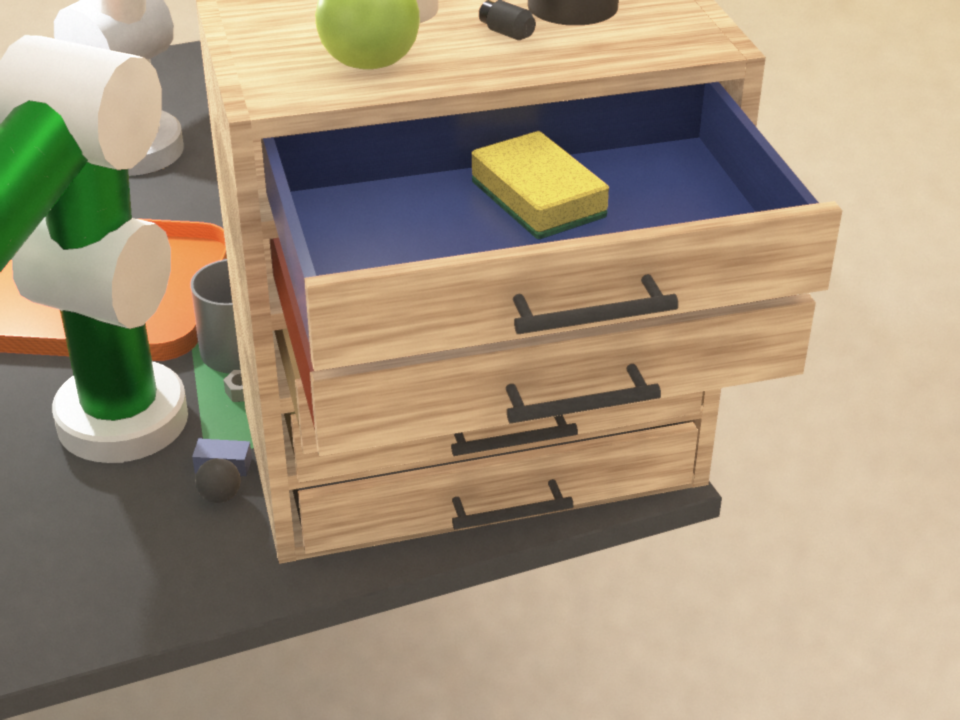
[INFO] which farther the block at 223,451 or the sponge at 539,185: block
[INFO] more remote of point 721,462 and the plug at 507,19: point 721,462
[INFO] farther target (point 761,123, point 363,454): point 761,123
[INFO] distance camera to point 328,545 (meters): 1.3
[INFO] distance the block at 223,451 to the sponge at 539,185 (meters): 0.5
